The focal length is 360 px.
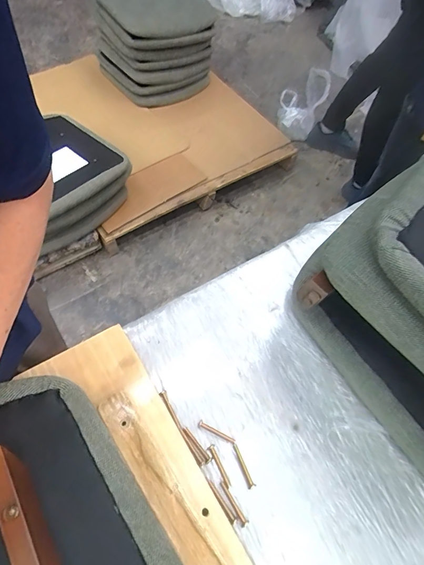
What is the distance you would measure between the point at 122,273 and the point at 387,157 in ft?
3.235

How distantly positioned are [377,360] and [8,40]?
21.07 inches

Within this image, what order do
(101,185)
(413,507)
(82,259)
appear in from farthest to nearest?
(82,259) > (101,185) > (413,507)

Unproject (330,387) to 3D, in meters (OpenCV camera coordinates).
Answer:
(0.168, 0.149, 0.507)

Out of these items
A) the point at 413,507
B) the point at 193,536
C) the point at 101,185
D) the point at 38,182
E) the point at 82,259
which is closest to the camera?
the point at 38,182

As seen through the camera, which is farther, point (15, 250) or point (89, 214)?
point (89, 214)

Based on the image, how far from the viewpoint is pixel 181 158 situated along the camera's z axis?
1.550 metres

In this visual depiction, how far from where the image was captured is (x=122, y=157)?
1.257 metres

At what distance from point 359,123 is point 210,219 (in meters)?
1.016

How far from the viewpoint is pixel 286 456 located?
0.457 meters

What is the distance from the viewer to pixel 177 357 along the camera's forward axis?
1.701 ft

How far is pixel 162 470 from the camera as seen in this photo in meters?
0.395

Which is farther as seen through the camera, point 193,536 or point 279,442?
point 279,442

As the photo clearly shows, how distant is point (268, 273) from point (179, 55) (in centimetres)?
138.0

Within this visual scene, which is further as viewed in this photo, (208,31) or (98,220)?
(208,31)

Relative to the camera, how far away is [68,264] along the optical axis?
4.547ft

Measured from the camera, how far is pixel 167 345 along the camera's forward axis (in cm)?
52.4

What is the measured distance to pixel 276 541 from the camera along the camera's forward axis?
41.1 cm

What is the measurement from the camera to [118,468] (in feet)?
1.256

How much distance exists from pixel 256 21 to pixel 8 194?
2444 millimetres

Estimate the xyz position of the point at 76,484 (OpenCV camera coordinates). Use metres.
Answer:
(-0.141, 0.210, 0.372)

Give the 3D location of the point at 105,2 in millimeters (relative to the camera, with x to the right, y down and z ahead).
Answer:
(-434, -1140, 1459)

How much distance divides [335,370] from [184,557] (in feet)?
0.984
